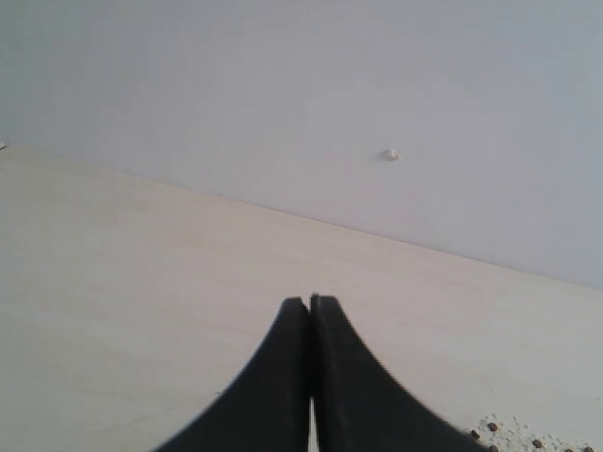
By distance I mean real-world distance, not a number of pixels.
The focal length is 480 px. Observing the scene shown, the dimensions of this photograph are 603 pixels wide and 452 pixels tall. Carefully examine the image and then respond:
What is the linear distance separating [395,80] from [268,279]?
0.998ft

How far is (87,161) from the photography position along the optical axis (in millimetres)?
673

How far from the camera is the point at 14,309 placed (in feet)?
1.348

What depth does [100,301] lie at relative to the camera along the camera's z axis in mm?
445

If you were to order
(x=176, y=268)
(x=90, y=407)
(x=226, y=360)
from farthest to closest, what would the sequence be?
(x=176, y=268), (x=226, y=360), (x=90, y=407)

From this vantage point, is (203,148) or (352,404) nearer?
(352,404)

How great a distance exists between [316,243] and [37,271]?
328mm

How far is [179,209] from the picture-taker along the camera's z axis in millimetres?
634

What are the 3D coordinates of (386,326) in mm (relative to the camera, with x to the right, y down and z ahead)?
(91, 107, 527)

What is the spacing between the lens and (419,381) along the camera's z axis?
46.2 centimetres

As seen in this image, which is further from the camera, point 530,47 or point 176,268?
point 530,47

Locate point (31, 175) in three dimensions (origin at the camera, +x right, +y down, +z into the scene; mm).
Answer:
(-339, -64, 614)

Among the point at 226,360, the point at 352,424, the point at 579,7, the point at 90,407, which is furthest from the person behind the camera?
the point at 579,7

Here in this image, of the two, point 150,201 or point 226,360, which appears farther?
point 150,201

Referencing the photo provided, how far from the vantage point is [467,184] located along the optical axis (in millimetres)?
692

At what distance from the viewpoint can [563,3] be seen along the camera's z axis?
1.889ft

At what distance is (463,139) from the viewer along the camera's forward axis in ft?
2.167

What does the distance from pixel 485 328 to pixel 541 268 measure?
9.62 inches

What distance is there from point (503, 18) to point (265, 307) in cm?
44.7

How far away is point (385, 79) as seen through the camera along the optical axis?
0.621 meters

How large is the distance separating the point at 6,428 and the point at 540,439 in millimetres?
417

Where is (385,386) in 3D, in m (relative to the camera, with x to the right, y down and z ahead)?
(0.013, 0.026, 0.079)

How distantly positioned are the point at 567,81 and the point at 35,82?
0.683 metres
